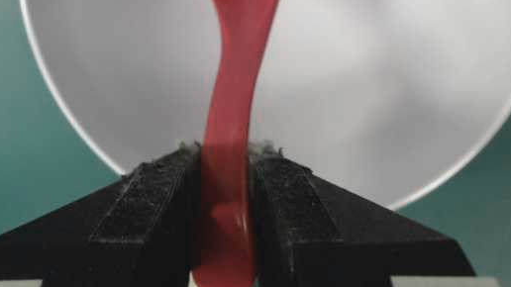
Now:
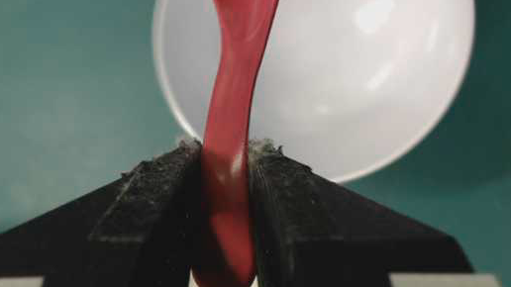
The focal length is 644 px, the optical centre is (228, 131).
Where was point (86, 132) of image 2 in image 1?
out of view
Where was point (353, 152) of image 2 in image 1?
[332, 160]
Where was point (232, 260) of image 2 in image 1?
moved
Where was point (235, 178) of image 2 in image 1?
moved
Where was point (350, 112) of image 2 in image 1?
[324, 72]
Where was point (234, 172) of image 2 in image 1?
moved
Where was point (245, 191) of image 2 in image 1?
moved
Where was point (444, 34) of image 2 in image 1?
out of view
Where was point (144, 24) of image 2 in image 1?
out of view
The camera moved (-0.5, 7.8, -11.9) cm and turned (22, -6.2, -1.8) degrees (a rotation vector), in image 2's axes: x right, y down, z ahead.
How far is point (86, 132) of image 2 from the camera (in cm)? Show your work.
Same point in image 1: out of view, so can't triangulate
Depth ≈ 41.7 cm
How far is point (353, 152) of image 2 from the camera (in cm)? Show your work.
Same point in image 1: (332, 160)
Lens distortion: small
With the camera's turn undone = (332, 160) rotated by (-22, 6.2, 1.8) degrees = (415, 435)
Shift in y = 435 - 152 = 283 px
Pixels from centre = 435 - 131 = 304 px
Depth = (focal length × move down - pixels from centre × move ahead) / shift = (644 × 7.8 - 304 × (-11.9)) / 283 = (5023.2 - (-3617.6)) / 283 = 8640.8 / 283 = 30.5 cm
